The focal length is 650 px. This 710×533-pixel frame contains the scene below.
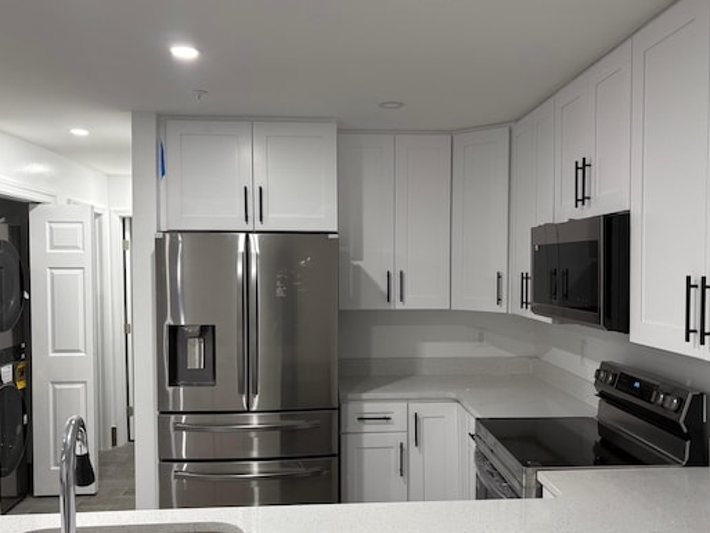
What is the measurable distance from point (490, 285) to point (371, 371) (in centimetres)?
100

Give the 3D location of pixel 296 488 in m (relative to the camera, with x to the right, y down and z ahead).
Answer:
(-0.30, 1.13, 3.30)

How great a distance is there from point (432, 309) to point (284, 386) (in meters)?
1.16

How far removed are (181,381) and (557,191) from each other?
2040 mm

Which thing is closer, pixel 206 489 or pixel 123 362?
pixel 206 489

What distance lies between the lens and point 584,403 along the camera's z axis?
3.26 meters

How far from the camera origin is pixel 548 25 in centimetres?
215

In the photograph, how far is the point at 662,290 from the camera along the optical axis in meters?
1.97

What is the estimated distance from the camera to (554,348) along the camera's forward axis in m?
3.84

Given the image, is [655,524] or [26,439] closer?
[655,524]

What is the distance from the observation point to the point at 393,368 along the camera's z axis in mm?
4179

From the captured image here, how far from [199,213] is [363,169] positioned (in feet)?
3.25

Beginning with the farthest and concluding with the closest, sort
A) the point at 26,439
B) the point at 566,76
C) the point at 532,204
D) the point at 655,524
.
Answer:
1. the point at 26,439
2. the point at 532,204
3. the point at 566,76
4. the point at 655,524

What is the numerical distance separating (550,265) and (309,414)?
1.44 m

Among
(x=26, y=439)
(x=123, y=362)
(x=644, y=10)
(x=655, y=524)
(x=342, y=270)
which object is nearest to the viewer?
(x=655, y=524)

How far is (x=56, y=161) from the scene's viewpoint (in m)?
4.65

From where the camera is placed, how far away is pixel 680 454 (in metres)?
2.13

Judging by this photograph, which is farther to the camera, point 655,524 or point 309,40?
point 309,40

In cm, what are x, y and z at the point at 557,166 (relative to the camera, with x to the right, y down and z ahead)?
(90, -44, 291)

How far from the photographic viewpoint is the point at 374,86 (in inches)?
114

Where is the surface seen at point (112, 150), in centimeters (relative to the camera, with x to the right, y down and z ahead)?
(-163, -78, 448)

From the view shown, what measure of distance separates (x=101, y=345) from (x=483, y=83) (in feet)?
12.6

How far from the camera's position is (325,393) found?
131 inches
